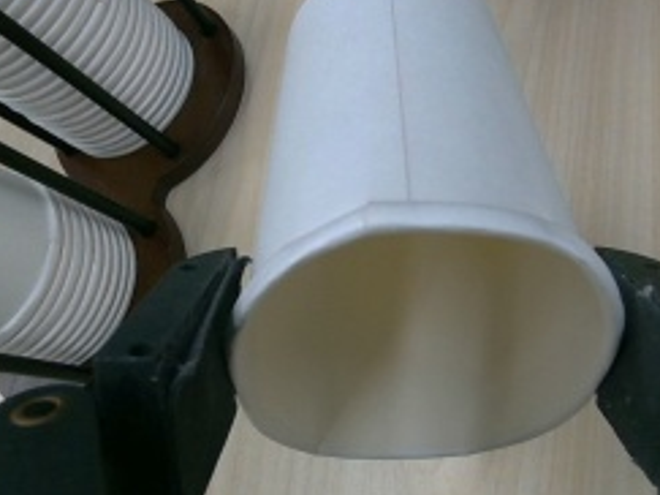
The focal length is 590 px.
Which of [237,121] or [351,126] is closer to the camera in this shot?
[351,126]

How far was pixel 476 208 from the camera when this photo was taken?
0.225 feet

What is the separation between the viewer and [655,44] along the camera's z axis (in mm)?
208

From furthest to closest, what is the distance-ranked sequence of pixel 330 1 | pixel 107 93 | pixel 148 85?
1. pixel 148 85
2. pixel 107 93
3. pixel 330 1

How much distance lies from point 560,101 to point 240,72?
14.5cm

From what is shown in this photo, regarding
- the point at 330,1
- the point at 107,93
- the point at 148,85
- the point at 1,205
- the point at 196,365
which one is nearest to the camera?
the point at 196,365

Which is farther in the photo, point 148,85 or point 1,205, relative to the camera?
point 148,85

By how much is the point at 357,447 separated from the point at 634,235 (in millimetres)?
141

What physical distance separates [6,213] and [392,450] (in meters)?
0.166

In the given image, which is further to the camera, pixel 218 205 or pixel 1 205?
pixel 218 205

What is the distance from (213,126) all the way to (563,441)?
0.625ft

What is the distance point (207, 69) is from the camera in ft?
0.908

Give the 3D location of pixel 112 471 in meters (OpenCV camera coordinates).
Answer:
(-0.025, 0.026, 0.070)

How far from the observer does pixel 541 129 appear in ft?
0.708

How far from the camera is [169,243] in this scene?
10.01 inches

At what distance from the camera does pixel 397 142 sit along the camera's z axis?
0.076m

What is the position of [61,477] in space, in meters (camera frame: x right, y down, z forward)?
(-0.025, 0.021, 0.056)

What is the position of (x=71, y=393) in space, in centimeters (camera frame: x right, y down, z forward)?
(-2.9, 1.7, 6.9)

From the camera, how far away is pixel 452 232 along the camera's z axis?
67mm

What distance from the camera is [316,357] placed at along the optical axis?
0.282 ft

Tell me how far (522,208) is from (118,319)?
0.208m

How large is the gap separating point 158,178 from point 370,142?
20.7 cm

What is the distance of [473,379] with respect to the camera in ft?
0.294
